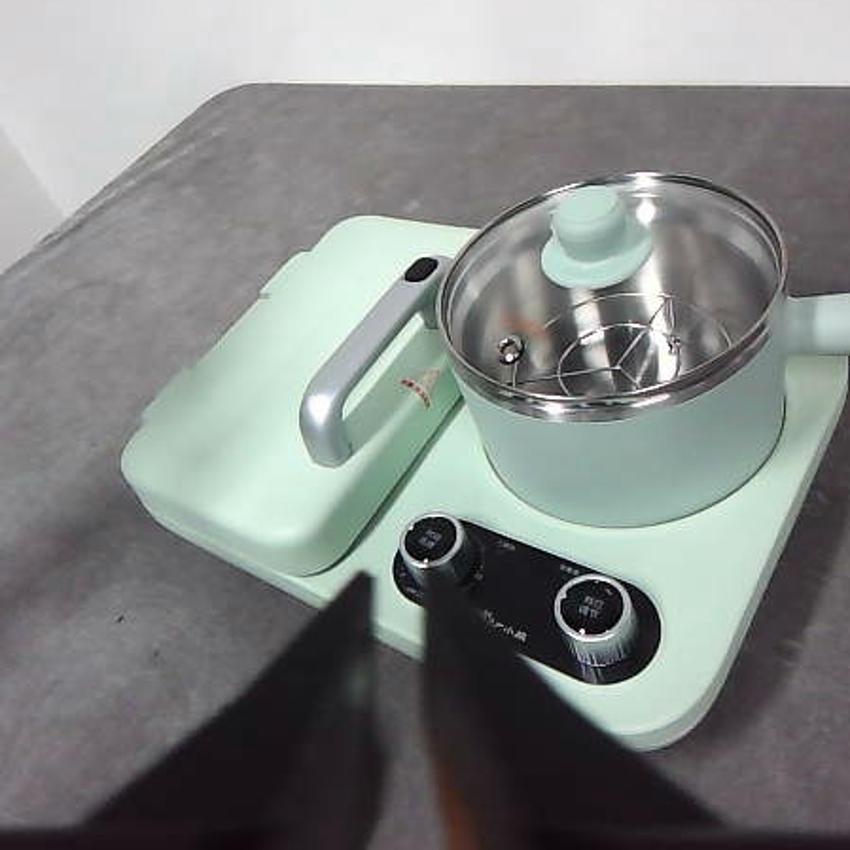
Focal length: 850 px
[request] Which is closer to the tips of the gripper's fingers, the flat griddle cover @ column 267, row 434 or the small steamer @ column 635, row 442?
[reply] The small steamer
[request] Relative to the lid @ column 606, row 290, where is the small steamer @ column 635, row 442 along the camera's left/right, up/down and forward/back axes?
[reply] 0.5 cm to the right / 6.7 cm down / 2.6 cm back
